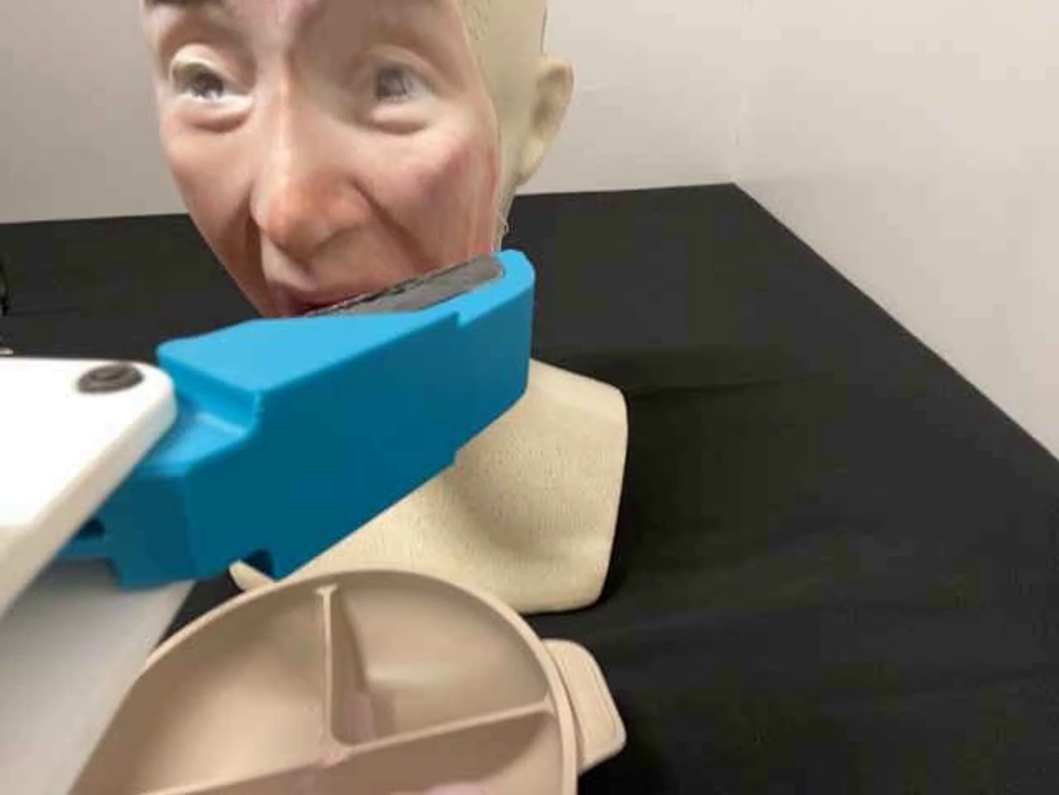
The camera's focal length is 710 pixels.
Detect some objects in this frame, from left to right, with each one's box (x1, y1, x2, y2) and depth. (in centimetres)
- beige divided plate: [74, 571, 625, 795]; 31.0 cm
- mannequin head: [144, 0, 573, 316]; 21.2 cm

